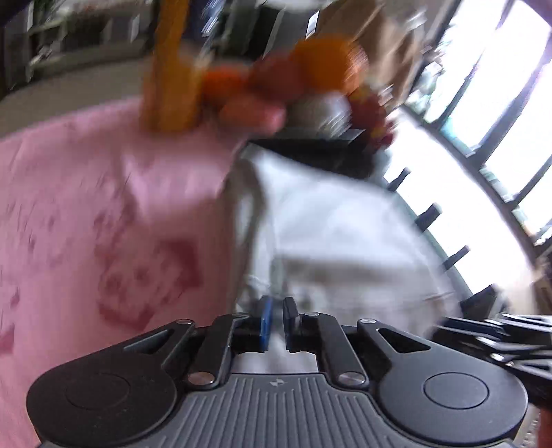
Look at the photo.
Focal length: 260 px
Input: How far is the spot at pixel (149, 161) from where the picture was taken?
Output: about 26.1cm
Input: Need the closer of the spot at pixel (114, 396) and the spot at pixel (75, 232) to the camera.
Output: the spot at pixel (114, 396)
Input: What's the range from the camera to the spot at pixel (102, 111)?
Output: about 29.6cm
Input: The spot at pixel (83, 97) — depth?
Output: about 97.0cm
